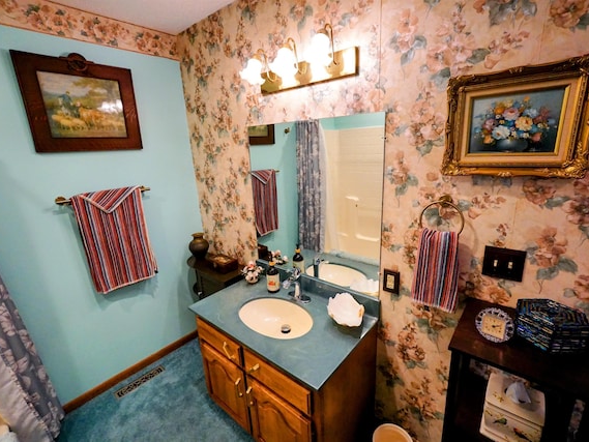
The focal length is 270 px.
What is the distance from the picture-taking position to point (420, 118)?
1078mm

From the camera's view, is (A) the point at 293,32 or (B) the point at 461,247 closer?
(B) the point at 461,247

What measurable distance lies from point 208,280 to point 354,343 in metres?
1.22

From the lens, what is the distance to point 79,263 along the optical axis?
5.90 feet

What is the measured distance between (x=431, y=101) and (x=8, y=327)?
7.58 ft

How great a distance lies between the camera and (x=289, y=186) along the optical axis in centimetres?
169

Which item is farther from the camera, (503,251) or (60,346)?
(60,346)

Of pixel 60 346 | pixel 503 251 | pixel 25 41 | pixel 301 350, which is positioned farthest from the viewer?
pixel 60 346

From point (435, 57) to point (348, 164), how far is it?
55 centimetres

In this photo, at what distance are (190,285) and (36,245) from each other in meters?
1.09

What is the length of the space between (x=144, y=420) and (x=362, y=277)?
66.7 inches

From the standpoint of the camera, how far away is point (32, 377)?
5.13ft

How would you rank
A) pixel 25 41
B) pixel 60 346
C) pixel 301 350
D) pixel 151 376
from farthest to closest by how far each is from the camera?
pixel 151 376 → pixel 60 346 → pixel 25 41 → pixel 301 350

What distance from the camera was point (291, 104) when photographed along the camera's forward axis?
58.5 inches

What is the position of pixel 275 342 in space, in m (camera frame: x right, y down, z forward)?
(-0.09, 0.57, 1.27)

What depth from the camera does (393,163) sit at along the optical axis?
1188 millimetres

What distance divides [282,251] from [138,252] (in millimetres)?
1057

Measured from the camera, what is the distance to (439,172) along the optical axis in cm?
108

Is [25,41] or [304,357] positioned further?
[25,41]

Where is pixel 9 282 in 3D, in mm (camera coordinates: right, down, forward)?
(-1620, 347, 1574)

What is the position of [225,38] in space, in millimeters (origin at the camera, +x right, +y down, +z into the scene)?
(-428, -1134, 1685)

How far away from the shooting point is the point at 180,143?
218 cm

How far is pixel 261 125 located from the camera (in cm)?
166
